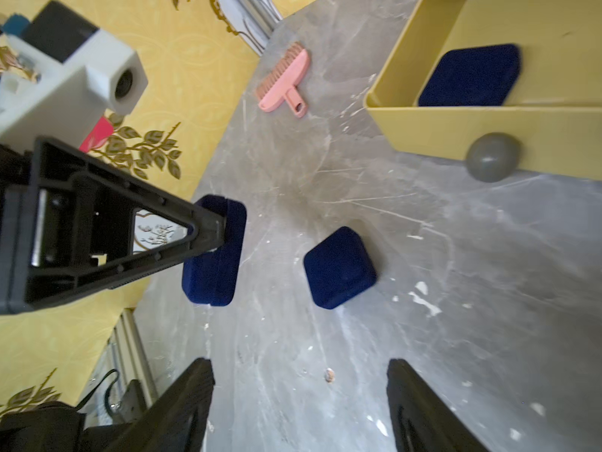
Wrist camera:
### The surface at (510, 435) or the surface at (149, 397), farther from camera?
surface at (149, 397)

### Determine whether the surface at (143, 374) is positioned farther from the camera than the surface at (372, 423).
yep

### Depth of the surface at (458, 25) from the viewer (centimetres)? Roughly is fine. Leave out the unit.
25

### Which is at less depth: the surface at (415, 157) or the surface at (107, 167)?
surface at (107, 167)

